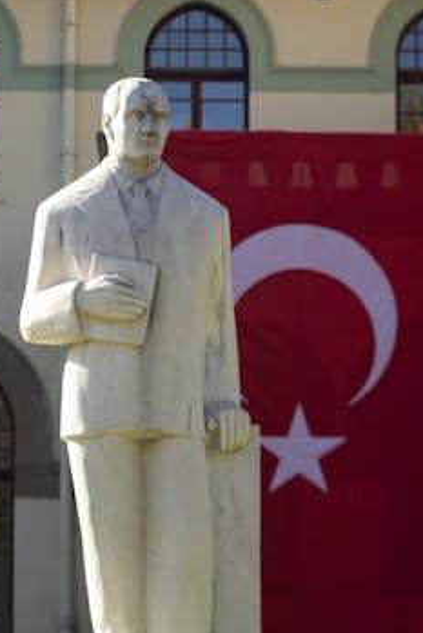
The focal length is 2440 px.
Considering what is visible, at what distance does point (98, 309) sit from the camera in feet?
41.6

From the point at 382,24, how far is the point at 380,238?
281 centimetres

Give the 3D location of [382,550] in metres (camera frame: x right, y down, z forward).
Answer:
(1.66, 2.27, 23.78)

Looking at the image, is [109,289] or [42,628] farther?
[42,628]

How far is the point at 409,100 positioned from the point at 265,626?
591cm

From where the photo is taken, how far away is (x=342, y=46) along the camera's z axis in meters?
25.8

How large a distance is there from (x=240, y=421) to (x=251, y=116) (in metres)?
12.8

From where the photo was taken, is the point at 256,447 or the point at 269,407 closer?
the point at 256,447

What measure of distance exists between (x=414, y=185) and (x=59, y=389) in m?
4.16

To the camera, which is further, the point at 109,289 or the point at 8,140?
the point at 8,140

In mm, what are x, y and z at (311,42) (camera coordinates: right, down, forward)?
(1055, -2896, 25753)

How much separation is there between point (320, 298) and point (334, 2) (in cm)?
363

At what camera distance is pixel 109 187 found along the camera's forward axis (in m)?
13.1

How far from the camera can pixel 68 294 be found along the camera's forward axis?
41.9ft

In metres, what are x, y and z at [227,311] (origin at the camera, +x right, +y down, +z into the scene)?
(0.09, -0.03, 13.25)

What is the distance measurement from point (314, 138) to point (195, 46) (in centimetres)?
226

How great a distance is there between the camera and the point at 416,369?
24.1 meters

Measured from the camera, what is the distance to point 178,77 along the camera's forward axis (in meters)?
25.8

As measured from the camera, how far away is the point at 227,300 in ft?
43.6

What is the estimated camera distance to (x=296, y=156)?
79.8 feet

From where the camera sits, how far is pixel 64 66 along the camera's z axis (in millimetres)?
25568
